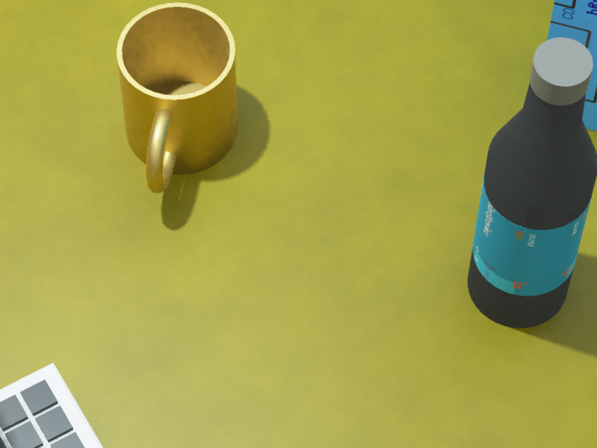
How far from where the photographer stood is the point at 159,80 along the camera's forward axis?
1286mm

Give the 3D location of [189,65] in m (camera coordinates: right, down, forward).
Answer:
(-0.068, -0.099, 1.277)

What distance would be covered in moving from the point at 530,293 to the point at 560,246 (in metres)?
0.050

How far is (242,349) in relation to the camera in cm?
120.2

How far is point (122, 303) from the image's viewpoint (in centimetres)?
121.7

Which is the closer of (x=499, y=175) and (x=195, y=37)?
(x=499, y=175)

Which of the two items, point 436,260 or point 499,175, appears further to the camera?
point 436,260

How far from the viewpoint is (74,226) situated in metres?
1.244

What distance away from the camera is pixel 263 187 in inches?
49.55

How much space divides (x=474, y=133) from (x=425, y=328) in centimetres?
14.2

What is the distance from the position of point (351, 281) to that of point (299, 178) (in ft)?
0.260

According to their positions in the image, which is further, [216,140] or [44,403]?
[216,140]

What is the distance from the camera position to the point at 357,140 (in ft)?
4.189

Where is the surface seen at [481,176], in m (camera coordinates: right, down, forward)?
(0.113, -0.029, 1.264)

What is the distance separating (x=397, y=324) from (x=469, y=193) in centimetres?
10.2

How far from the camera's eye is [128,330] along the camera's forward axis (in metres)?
1.208

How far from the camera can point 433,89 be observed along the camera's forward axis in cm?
129.6
